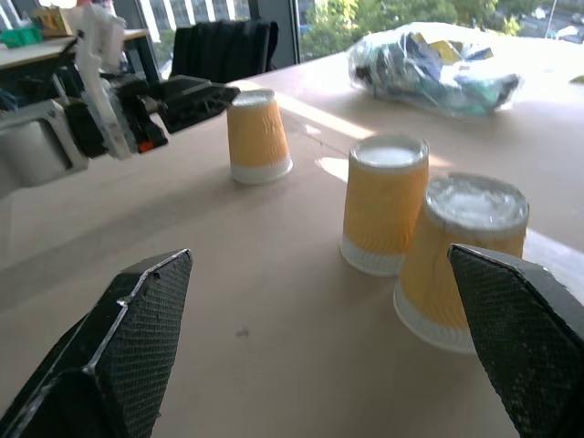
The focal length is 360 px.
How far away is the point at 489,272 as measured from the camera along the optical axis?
0.08 m

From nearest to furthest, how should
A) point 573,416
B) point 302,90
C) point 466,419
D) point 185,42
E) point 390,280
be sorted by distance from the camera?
point 573,416, point 466,419, point 390,280, point 302,90, point 185,42

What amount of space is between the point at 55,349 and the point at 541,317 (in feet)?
0.28

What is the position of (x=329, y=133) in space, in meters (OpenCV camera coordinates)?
(0.059, -0.111, 0.478)

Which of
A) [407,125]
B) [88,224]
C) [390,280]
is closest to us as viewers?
[390,280]

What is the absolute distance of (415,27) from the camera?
534mm

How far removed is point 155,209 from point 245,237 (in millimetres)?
110

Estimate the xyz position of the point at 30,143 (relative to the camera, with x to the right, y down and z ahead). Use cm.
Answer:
(-19.0, -5.5, 26.7)

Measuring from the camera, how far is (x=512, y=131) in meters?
0.43

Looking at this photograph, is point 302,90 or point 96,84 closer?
point 96,84

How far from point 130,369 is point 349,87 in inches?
25.26

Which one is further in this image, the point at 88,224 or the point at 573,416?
the point at 88,224

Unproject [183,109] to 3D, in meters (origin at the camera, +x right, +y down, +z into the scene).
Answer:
(-0.089, -0.095, 0.317)

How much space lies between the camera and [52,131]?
0.28 metres

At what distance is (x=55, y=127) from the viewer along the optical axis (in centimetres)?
27.8

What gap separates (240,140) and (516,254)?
0.884 feet

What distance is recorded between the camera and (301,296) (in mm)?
252

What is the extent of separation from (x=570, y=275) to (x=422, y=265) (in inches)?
4.95

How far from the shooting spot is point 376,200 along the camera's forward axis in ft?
0.78

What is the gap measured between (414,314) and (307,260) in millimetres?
93

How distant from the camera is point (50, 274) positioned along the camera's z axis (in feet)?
0.97

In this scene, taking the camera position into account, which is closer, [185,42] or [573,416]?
[573,416]

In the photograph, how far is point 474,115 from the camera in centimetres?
47.9
